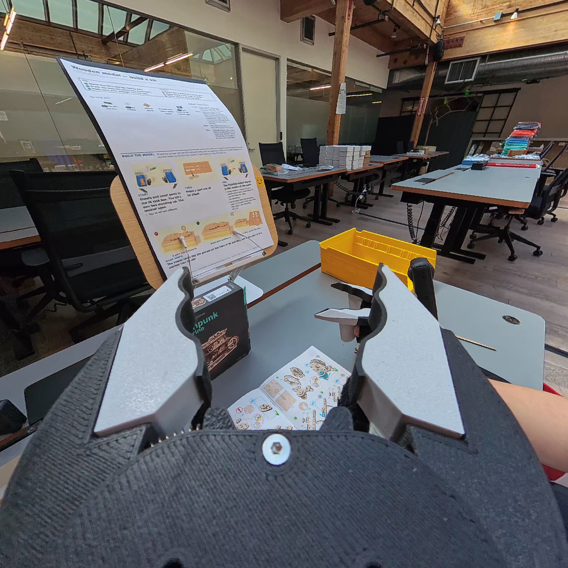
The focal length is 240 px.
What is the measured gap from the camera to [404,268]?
787mm

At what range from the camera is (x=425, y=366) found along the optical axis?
0.072 m

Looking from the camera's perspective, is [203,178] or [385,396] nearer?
[385,396]

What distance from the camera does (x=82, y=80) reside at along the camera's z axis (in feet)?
1.344

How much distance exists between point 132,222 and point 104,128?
6.05 inches

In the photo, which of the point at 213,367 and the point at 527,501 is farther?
the point at 213,367

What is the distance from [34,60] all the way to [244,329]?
4160mm

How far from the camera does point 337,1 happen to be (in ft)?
11.862

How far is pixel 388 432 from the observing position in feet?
0.210

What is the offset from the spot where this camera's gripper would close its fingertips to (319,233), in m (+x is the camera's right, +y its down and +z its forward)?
(0.478, -0.662, 3.062)

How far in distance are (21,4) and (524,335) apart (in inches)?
185.97

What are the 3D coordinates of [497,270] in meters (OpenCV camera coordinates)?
(2.076, -0.128, 2.321)

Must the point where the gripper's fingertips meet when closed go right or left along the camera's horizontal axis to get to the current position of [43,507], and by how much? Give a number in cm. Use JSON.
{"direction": "left", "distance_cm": 4.6}

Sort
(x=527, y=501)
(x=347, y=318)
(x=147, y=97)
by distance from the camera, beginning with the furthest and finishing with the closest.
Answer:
(x=147, y=97)
(x=347, y=318)
(x=527, y=501)

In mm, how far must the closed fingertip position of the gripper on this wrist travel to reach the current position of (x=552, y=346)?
2205

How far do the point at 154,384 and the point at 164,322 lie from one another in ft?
0.088

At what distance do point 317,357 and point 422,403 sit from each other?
17.94 inches

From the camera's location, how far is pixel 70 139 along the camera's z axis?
2935 mm

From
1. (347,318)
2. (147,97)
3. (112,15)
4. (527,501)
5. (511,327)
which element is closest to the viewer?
(527,501)

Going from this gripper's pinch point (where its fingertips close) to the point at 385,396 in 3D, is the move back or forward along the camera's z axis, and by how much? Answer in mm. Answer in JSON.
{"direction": "back", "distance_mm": 89}

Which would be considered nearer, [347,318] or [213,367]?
[347,318]

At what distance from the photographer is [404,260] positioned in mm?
776

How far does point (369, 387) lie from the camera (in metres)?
0.067

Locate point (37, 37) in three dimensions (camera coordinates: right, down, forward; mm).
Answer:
(-2669, -2665, 2579)

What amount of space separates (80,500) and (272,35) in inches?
241.03

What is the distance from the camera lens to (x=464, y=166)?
112.00 inches

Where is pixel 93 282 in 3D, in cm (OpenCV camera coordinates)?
(-96.4, -0.5, 120.8)
